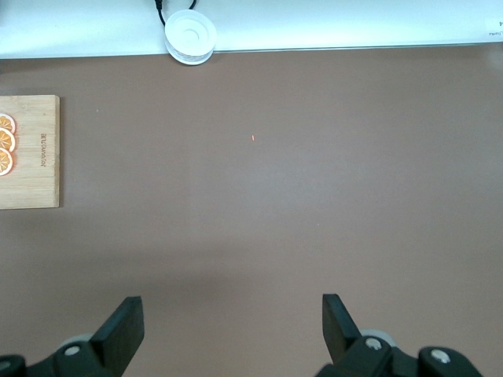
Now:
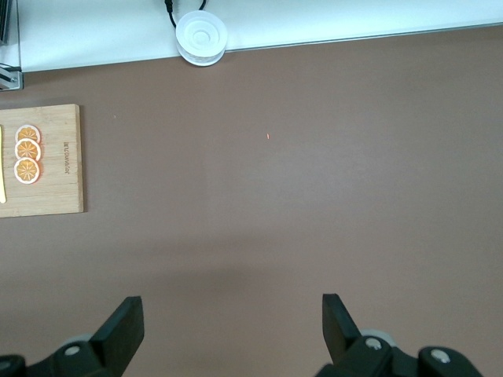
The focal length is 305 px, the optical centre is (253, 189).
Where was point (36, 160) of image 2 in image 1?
[10, 151]
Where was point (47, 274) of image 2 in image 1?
[15, 272]
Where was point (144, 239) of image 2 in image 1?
[122, 237]
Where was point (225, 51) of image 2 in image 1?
[214, 52]
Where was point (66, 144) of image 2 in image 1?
[43, 135]
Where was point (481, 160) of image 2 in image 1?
[453, 170]
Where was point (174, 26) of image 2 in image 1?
[163, 23]
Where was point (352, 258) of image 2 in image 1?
[331, 261]
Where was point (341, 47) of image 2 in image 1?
[327, 55]
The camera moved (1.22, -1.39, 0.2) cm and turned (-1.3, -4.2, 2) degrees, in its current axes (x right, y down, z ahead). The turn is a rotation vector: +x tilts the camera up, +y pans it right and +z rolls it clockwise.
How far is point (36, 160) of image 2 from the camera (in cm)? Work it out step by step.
Match in image 1: (10, 151)
Lens distortion: small
With the camera's turn undone = (10, 151) rotated by (1.3, 4.2, -2) degrees = (43, 154)
Shift in x = 43 - 36 = 7 px, too small to triangulate
Depth ~ 65.4 cm
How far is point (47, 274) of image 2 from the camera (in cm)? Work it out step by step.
Match in image 1: (15, 272)
Lens distortion: small
With the camera's turn undone = (15, 272) rotated by (1.3, 4.2, -2) degrees = (53, 268)
Shift in x = 53 - 47 = 6 px, too small to triangulate
Depth ~ 66.8 cm
